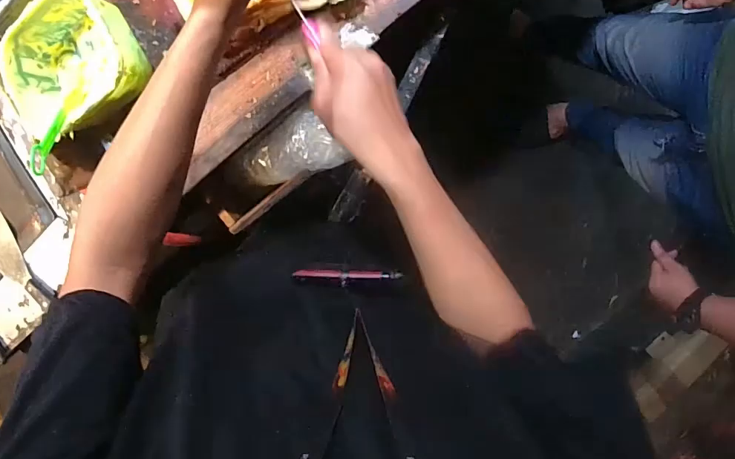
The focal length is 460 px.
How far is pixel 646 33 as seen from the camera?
2.324 ft

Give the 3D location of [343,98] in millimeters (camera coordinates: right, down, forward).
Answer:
(-19, -107, 362)

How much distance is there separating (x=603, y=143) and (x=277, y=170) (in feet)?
3.93

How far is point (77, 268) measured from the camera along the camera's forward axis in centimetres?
27.0

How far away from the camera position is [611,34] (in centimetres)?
81.2

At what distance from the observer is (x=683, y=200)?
0.63 metres

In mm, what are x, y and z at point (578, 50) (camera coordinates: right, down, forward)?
(682, -521, 1250)

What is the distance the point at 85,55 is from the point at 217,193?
31.6 centimetres

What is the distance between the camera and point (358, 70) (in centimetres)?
35.4

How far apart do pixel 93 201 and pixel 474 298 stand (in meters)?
0.30

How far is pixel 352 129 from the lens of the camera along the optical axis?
0.37 meters

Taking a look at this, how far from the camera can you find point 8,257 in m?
0.54

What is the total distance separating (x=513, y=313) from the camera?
0.38 meters

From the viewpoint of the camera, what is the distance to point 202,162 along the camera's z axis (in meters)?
0.50

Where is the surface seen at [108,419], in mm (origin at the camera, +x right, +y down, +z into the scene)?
(-142, 119, 219)
